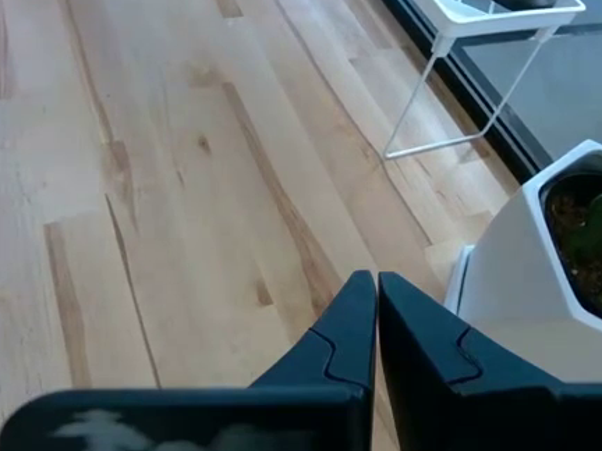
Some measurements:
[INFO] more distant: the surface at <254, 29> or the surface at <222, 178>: surface at <254, 29>
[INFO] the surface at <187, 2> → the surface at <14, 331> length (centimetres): 36.8
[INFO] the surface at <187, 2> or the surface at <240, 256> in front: surface at <240, 256>
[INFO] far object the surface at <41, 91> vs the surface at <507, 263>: surface at <41, 91>
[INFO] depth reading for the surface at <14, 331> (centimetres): 29.6
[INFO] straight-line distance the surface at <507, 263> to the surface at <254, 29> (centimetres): 37.1
